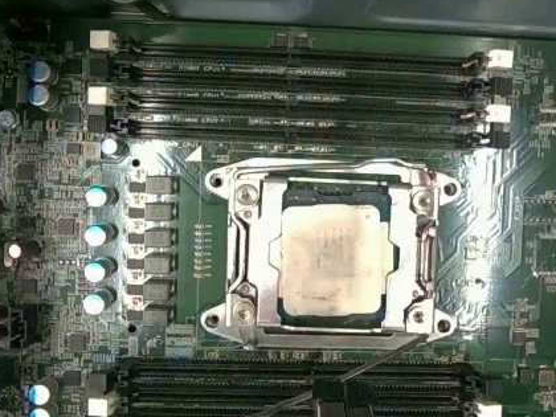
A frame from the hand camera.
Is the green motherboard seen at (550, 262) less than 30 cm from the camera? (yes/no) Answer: yes
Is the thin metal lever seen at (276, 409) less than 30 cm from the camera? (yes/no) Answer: yes
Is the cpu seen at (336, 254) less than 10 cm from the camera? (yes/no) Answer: no
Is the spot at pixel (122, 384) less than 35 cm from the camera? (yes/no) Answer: yes
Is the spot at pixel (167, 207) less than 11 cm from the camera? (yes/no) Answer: no
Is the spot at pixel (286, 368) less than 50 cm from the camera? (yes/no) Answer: yes
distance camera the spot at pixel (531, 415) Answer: around 21.6 cm
